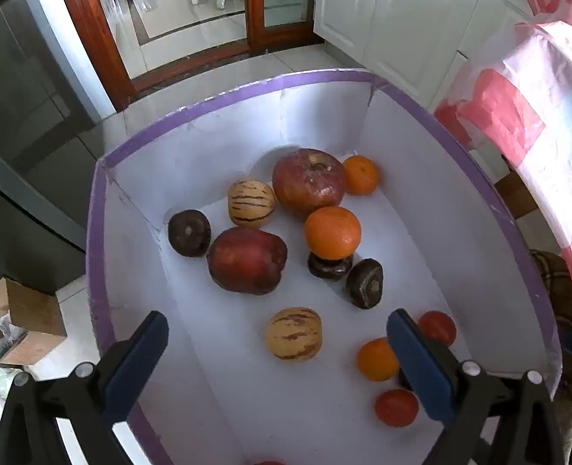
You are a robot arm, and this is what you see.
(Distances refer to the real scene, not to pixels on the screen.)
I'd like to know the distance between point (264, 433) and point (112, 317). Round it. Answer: 0.16 m
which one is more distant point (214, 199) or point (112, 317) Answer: Point (214, 199)
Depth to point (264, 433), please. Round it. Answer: 0.18 m
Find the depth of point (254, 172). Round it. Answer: 0.26 m
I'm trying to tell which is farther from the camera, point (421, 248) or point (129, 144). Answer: Point (421, 248)
